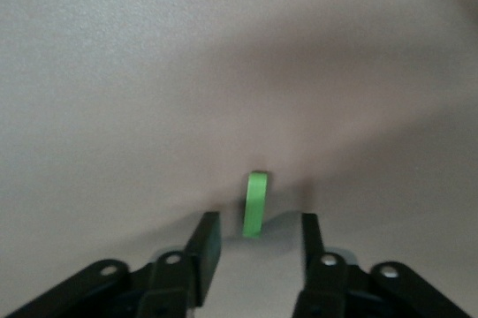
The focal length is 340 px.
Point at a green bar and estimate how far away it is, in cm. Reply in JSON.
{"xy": [258, 178], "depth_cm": 15.6}
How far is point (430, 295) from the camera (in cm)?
9.8
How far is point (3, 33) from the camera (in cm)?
14.1
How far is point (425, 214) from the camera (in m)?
0.17
